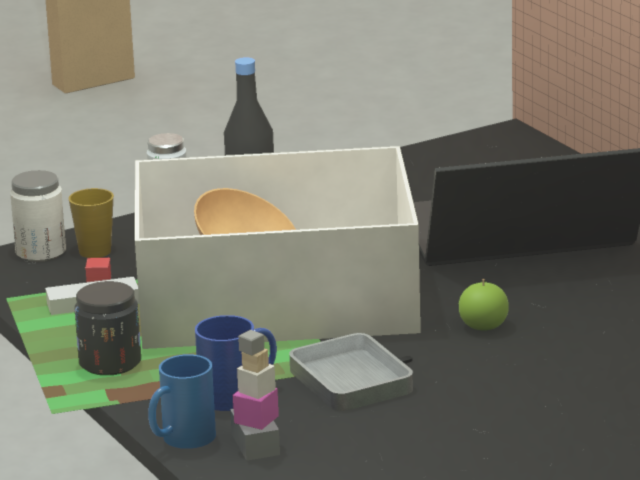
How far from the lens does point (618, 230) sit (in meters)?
4.016

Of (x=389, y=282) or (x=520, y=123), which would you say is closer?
(x=389, y=282)

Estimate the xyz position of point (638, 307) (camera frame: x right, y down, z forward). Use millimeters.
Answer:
(465, 98, 3844)

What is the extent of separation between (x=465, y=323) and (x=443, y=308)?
0.085 m

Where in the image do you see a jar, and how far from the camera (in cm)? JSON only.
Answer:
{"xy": [107, 328], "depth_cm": 366.3}

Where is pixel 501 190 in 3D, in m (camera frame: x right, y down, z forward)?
(0.269, -0.073, 3.900)

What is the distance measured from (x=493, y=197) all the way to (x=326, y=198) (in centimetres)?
27.0

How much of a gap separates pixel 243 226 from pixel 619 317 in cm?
58.1

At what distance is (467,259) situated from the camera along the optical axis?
157.75 inches

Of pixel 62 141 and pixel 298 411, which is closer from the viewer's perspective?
pixel 298 411

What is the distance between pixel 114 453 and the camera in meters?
4.955

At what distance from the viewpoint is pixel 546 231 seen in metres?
3.989

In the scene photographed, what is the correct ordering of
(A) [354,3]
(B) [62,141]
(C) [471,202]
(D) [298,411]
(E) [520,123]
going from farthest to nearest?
1. (A) [354,3]
2. (B) [62,141]
3. (E) [520,123]
4. (C) [471,202]
5. (D) [298,411]

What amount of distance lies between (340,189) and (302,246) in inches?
12.04

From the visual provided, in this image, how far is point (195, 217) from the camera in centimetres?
386.1

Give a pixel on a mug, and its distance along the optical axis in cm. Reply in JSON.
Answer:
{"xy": [185, 402], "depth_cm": 346.7}

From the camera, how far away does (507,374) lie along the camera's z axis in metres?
3.661

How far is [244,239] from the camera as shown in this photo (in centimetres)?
371.4

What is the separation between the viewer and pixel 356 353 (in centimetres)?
373.0
